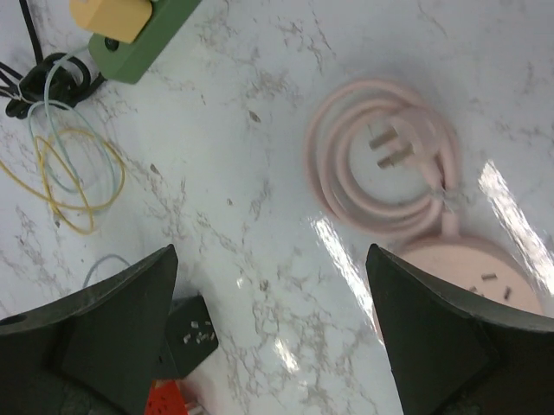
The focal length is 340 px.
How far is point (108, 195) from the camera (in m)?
0.388
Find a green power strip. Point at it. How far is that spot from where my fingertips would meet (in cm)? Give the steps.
Where the fingertips would meet: at (271, 255), depth ≈ 14.9 cm
Green power strip: at (124, 62), depth ≈ 30.2 cm
Ahead = object depth - fingertip depth = 30.2 - 14.9 = 15.3 cm
Right of the fingertips ≈ -13.4 cm
Down from the fingertips ≈ -15.2 cm
Total distance = √(ahead² + right² + down²) = √(15.3² + (-13.4)² + (-15.2)²) = 25.4 cm
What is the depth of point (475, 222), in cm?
22.7
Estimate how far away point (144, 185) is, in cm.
35.8
